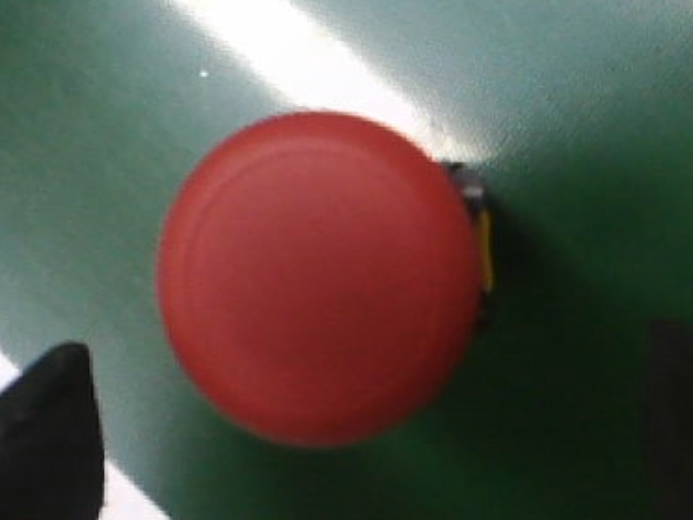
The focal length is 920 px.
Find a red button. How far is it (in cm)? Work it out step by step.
Pixel: (319, 269)
Edges: (279, 119), (359, 439)
Size in pixels = sqrt((359 - 279)^2 + (439 - 119)^2) = 330 px
Actual size ≈ 3.5 cm
Depth = focal length * actual size / size in pixels = 920 * 3.5 / 330 = 9.8 cm
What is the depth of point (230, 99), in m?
0.184
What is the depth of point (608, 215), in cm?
17.2
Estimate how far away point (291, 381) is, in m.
0.095
